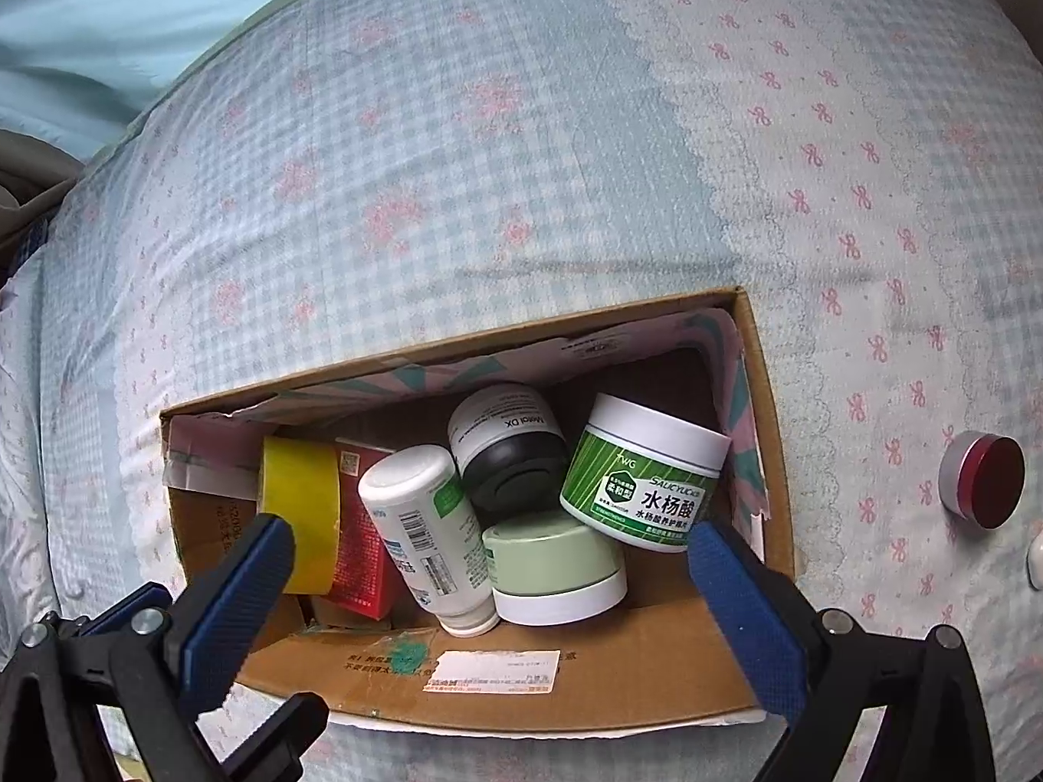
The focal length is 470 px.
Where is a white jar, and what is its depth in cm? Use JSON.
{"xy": [420, 512], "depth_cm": 20.5}
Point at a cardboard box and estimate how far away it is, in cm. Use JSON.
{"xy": [654, 660], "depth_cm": 17.9}
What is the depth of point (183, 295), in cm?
37.4
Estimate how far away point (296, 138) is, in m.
0.335
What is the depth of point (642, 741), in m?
0.222
